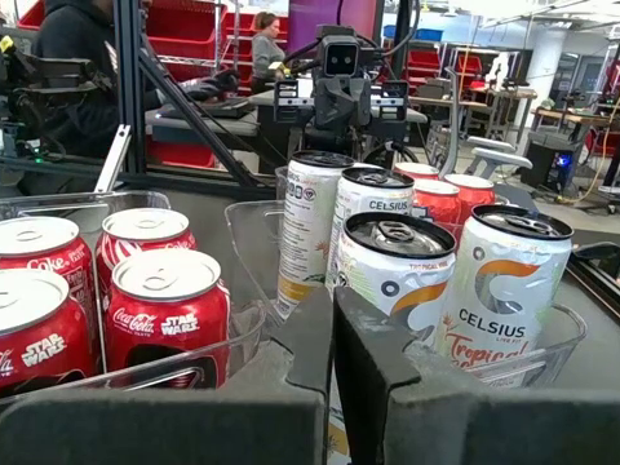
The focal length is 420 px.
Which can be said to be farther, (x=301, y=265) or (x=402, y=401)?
(x=301, y=265)

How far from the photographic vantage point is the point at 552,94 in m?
4.25

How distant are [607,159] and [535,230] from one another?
4.92m

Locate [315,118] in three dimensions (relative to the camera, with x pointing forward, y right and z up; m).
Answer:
(0.552, 0.007, 0.151)

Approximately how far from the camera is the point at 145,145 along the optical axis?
79.0cm

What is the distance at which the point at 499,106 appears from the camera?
4.19 meters

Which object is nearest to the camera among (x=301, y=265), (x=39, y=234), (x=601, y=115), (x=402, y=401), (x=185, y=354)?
(x=402, y=401)

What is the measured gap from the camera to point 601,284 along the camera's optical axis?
59.7cm

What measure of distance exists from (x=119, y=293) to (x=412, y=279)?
0.14 metres

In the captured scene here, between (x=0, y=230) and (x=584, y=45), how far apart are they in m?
5.17

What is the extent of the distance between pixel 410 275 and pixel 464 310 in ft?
0.31

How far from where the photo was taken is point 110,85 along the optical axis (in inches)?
29.63

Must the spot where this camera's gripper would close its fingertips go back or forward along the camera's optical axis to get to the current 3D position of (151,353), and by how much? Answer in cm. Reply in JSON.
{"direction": "forward", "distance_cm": 8.9}

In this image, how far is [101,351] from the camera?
0.745 ft

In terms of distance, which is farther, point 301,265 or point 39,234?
point 301,265

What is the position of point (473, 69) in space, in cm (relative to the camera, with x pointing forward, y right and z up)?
(421.9, 161.3, 162.1)

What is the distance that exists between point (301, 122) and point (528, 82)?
180.31 inches

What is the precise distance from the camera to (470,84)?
4211mm

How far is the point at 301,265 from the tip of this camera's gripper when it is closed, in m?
0.21

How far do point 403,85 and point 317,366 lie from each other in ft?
1.91

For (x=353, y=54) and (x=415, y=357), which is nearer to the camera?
(x=415, y=357)

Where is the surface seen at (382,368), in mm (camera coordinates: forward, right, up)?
(65, 11, -21)

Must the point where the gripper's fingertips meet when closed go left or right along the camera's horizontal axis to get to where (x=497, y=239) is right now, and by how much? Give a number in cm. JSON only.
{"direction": "right", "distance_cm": 10.5}

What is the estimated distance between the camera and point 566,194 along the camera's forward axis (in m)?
4.07

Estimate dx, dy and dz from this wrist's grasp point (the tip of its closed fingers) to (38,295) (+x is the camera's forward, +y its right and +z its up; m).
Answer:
(0.075, -0.130, -0.010)

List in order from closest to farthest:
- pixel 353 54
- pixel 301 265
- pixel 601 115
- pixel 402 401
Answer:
pixel 402 401 → pixel 301 265 → pixel 353 54 → pixel 601 115

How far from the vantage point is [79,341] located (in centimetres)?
18.9
